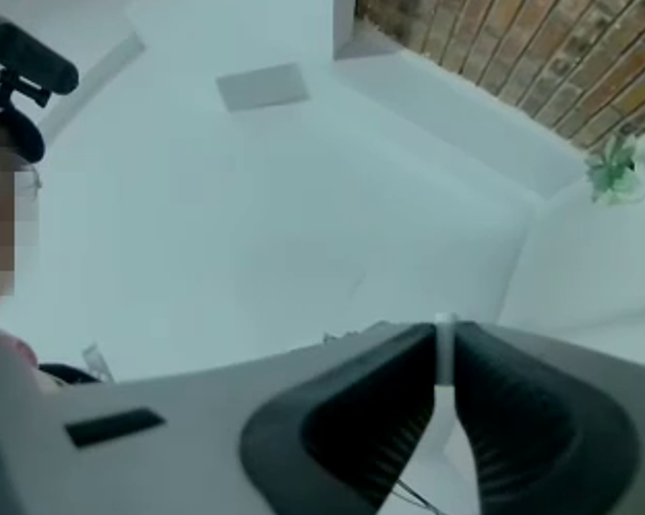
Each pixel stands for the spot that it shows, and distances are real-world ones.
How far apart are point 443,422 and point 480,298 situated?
30.4cm

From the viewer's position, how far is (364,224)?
789 mm

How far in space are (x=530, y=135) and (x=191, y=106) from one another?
0.991 meters

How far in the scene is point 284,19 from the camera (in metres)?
0.676

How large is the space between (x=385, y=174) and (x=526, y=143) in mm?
388

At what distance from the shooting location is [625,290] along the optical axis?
0.273 m

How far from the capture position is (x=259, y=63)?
73.8 centimetres

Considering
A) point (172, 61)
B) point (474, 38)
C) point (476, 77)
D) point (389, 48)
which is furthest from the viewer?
point (172, 61)

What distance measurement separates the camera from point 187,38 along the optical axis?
2.625 ft

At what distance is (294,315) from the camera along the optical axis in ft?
2.532

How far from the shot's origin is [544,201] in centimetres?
61.0

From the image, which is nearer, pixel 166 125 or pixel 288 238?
pixel 288 238

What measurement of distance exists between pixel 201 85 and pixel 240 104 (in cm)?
13.0

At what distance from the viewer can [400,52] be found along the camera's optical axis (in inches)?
27.77

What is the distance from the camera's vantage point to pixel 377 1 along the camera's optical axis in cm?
61.9

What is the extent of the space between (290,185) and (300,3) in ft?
1.472

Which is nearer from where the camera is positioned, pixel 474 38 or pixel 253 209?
pixel 474 38

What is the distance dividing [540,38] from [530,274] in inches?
20.37

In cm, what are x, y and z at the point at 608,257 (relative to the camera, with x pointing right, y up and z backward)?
(38.9, -2.6, -32.2)

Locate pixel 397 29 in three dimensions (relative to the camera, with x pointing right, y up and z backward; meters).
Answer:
(0.158, 0.586, -0.660)

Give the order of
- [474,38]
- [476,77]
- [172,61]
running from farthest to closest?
[172,61]
[476,77]
[474,38]

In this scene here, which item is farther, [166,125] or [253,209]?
[166,125]

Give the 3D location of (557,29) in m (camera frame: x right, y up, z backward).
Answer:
(0.434, 0.440, -0.379)
